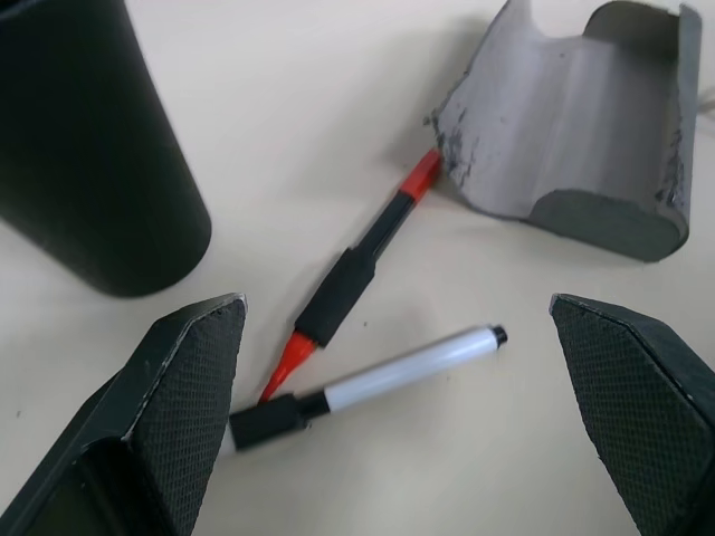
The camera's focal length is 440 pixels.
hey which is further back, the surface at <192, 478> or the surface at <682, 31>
The surface at <682, 31>
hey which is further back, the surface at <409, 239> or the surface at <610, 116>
The surface at <610, 116>
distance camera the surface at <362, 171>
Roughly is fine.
21cm
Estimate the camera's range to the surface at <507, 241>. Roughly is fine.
18cm
